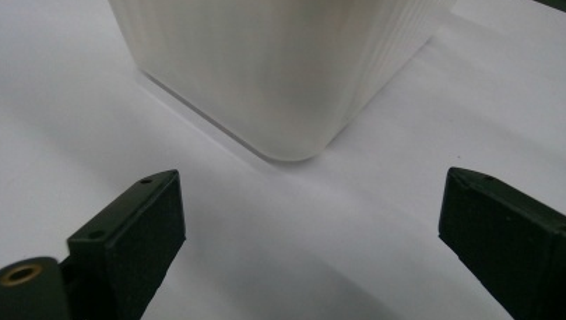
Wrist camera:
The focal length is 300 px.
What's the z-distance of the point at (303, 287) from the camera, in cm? The depth is 11.9 centimetres.
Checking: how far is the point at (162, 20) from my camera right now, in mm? Roughly 124 millimetres from the viewpoint.
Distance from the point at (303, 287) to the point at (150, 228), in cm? Straight line: 6.9 centimetres.
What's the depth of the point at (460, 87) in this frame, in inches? 8.6 inches, roughly.
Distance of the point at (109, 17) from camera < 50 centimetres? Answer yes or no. Yes
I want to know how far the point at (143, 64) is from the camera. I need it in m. Roughly 0.163 metres.
